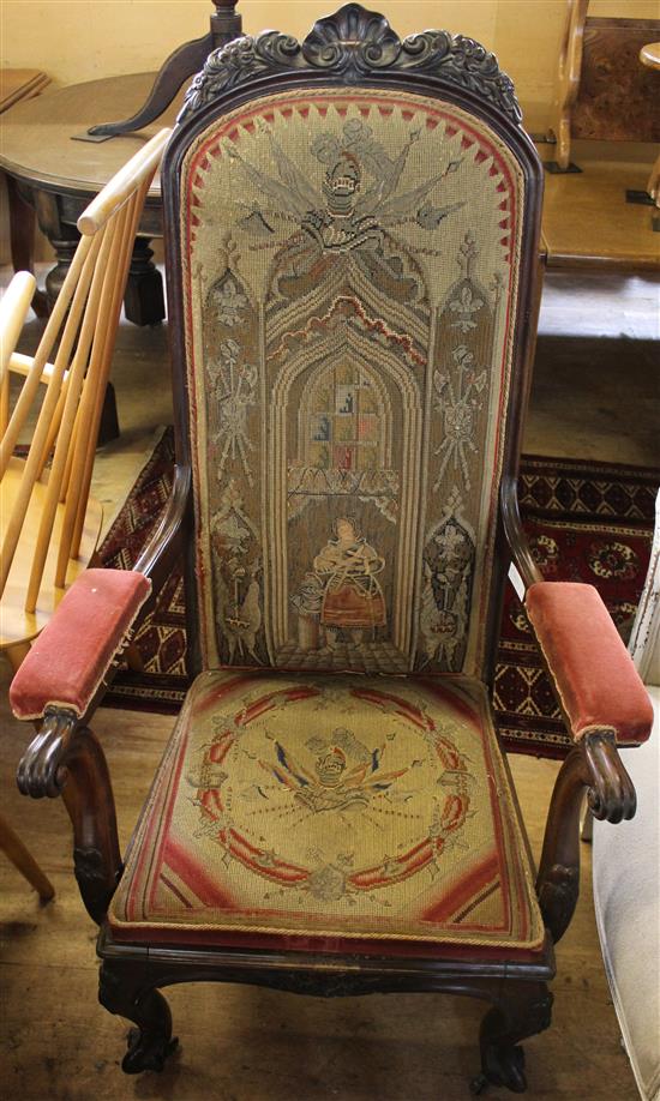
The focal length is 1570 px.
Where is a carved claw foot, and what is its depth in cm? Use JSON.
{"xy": [138, 1010], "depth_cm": 177.0}
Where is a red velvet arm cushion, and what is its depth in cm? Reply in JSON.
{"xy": [78, 642], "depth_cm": 167.1}
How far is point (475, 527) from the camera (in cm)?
190.2
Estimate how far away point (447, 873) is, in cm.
168.9
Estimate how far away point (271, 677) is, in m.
1.966
